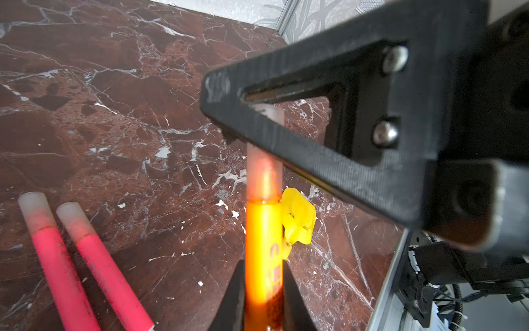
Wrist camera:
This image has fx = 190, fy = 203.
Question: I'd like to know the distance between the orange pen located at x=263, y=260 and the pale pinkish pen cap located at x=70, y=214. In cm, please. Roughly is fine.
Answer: 20 centimetres

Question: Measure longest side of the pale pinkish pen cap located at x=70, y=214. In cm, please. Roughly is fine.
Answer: 3 centimetres

